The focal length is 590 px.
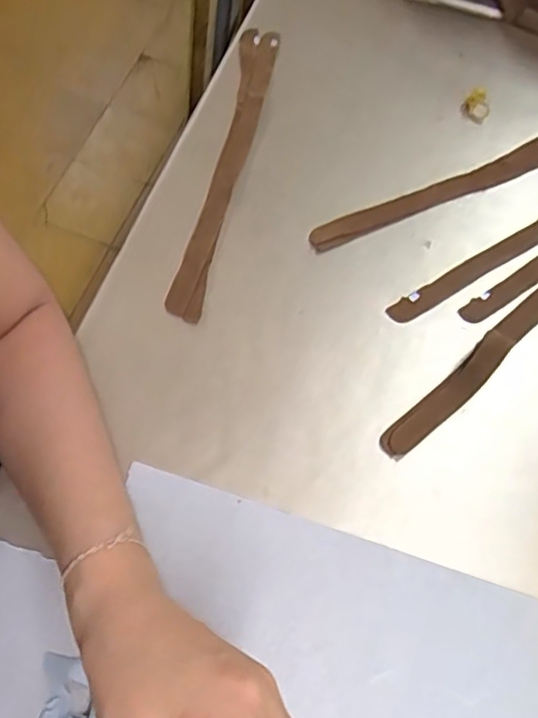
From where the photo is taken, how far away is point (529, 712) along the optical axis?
0.339 meters

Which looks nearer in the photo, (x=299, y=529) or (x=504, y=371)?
(x=299, y=529)

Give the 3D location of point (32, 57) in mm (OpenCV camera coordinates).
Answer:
(-701, -880, 1810)

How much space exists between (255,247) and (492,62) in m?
0.316

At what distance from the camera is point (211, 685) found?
0.213 metres

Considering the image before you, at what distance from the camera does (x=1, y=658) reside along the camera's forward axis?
0.344 meters

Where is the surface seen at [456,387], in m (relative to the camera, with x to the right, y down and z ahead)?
(0.135, 0.022, 0.439)

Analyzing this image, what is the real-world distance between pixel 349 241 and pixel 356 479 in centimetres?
19.7

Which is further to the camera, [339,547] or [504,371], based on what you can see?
[504,371]

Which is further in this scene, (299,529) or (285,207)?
(285,207)

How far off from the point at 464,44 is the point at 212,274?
0.352 metres

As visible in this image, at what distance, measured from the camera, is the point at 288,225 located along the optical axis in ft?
1.645

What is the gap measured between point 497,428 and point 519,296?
118 millimetres

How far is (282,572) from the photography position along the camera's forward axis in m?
0.370

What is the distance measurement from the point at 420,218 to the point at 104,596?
39.7 centimetres

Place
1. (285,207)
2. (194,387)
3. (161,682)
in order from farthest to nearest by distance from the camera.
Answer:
(285,207), (194,387), (161,682)

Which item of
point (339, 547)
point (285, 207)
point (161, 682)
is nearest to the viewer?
point (161, 682)

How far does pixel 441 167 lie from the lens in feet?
1.738

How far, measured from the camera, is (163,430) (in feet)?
1.362

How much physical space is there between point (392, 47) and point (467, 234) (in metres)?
0.243

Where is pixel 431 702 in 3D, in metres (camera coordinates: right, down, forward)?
(0.097, 0.206, 0.341)

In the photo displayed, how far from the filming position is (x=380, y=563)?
380mm

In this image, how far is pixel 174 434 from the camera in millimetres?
414
